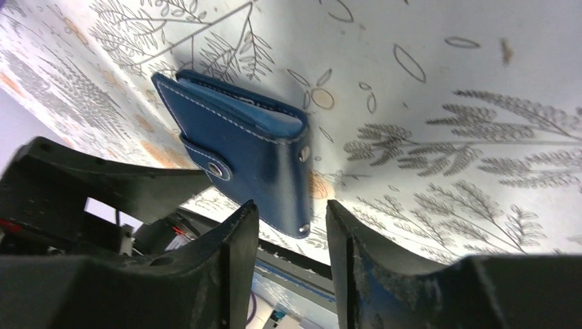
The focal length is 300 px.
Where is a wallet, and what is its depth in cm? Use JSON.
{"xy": [245, 130], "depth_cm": 11.9}
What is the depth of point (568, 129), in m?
0.070
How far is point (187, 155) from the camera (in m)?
0.241
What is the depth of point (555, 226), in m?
0.093
